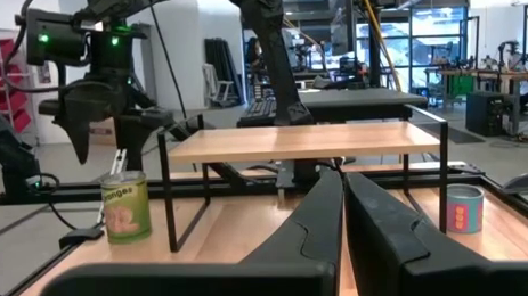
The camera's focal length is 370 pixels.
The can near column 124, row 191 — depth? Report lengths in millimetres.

569

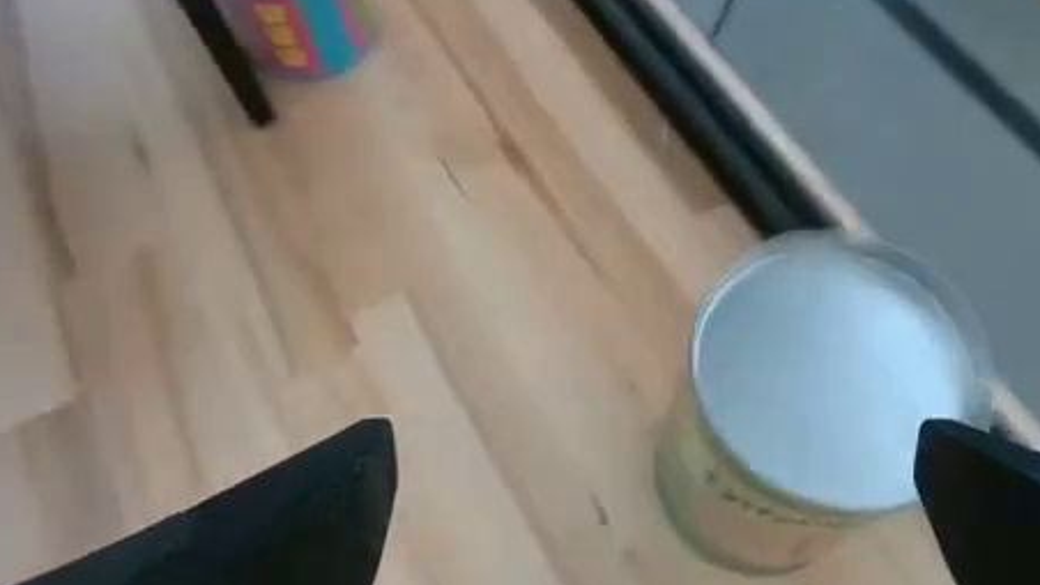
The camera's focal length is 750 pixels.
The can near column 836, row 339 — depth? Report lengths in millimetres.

177

